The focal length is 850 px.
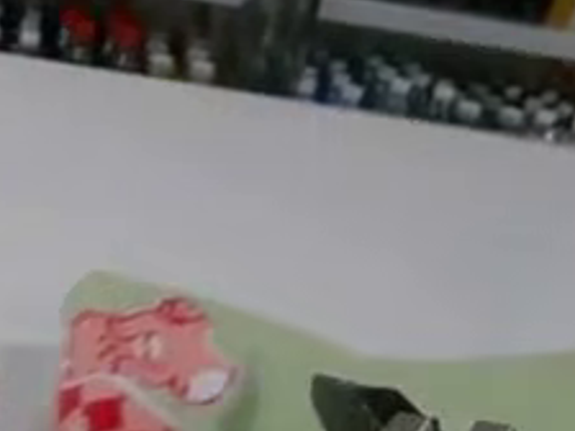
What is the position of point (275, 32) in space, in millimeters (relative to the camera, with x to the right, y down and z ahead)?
(-23, -283, 1327)

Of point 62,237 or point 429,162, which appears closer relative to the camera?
point 62,237

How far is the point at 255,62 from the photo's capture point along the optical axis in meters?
1.363

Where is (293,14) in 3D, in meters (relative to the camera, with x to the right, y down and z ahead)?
(0.004, -0.304, 1.303)

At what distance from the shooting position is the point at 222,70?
1.486 metres

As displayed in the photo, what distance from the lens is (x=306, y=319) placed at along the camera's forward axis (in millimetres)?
354

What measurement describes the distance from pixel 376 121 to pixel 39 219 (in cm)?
30.2

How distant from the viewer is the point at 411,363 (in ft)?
1.141

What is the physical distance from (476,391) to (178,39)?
131.0cm

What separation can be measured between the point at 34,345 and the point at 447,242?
24.4 cm

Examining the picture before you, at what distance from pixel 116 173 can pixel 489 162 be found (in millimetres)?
273

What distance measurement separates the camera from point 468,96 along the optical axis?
5.519 ft

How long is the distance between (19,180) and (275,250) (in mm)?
125

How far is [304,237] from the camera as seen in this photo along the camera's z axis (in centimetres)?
42.0

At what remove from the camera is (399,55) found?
1.707 metres

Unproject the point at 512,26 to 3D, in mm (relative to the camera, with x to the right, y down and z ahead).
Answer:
(359, -313, 1503)

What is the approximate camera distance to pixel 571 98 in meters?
1.762

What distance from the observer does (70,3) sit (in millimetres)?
1486

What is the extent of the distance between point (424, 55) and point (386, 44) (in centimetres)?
8.4
